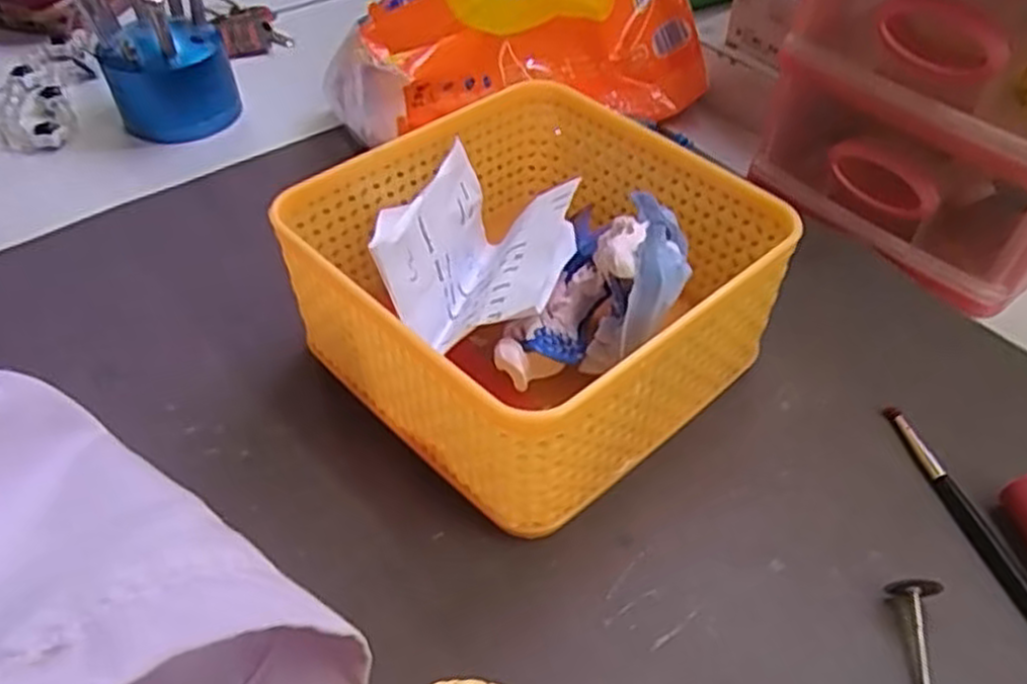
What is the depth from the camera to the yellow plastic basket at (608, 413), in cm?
27.3
